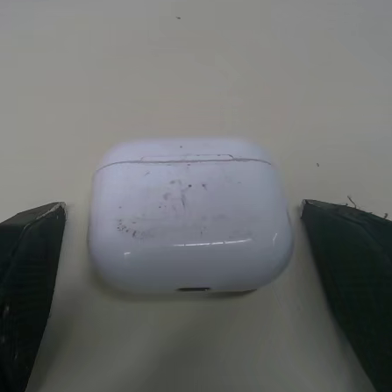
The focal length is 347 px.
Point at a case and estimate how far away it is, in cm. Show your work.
Pixel: (188, 214)
Endpoints: (89, 217), (289, 217)
Apparent size = 289 − 89 = 200 px
True size ≈ 5.0 cm
Distance from the camera = focal length × true size / apparent size = 347 × 5.0 / 200 = 8.7 cm
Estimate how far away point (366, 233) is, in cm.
7.0
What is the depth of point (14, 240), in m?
0.07
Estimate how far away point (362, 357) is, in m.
0.07
